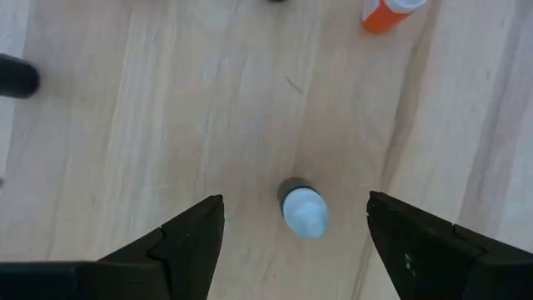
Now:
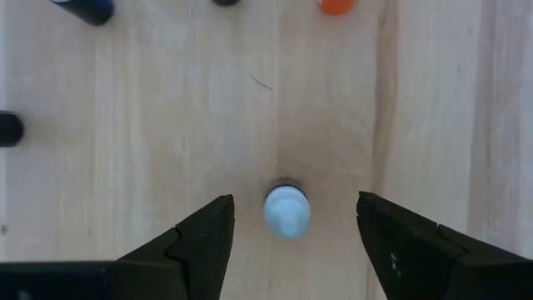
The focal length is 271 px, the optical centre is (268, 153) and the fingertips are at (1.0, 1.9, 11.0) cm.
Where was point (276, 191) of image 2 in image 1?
[296, 192]
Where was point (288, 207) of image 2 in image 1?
[312, 210]
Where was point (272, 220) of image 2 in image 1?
[296, 221]
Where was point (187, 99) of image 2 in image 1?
[218, 85]
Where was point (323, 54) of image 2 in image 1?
[356, 69]
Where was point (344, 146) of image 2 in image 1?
[359, 157]
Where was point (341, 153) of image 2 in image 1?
[355, 163]
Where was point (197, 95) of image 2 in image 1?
[229, 83]
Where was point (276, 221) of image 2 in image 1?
[300, 222]
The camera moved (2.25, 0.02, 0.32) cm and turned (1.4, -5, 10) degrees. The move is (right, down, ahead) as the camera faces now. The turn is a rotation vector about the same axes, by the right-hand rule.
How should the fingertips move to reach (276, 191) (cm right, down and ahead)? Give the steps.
Same point in image 1: (296, 192)
Lens distortion: small
With the camera's turn undone = (296, 192) rotated by (-1.4, 5, -10) degrees = (327, 192)
Parallax in x = 327 - 276 = 51 px
Pixels from centre = 327 - 268 = 59 px
Depth = (focal length * move right - pixels from centre * move ahead) / parallax = (271 * 2.25 - 59 * 0.32) / 51 = (609.75 - 18.88) / 51 = 590.87 / 51 = 11.6 cm
Right of the camera = (x - centre x) * depth / focal length = (276 - 268) * 11.6 / 271 = 0.3 cm
Down from the camera = (y - centre y) * depth / focal length = (191 - 153) * 11.6 / 271 = 1.6 cm
From the fingertips = (right, down, depth) - fingertips = (0.3, 1.6, 11.6) - (1.0, 1.9, 11.0) = (-0.7, -0.3, 0.6) cm
Would closing now pinch that exact spot? maybe
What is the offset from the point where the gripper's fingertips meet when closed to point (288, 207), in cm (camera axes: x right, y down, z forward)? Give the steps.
Same point in image 1: (312, 210)
Lens distortion: small
With the camera's turn undone = (312, 210) rotated by (-1.4, 5, -10) degrees = (347, 207)
Parallax in x = 347 - 288 = 59 px
Pixels from centre = 347 - 268 = 79 px
Depth = (focal length * move right - pixels from centre * move ahead) / parallax = (271 * 2.25 - 79 * 0.32) / 59 = (609.75 - 25.28) / 59 = 584.47 / 59 = 9.9 cm
Right of the camera = (x - centre x) * depth / focal length = (288 - 268) * 9.9 / 271 = 0.7 cm
Down from the camera = (y - centre y) * depth / focal length = (207 - 153) * 9.9 / 271 = 2.0 cm
From the fingertips = (right, down, depth) - fingertips = (0.7, 2.0, 9.9) - (1.0, 1.9, 11.0) = (-0.3, 0.1, -1.1) cm
Would closing now pinch that exact spot? yes
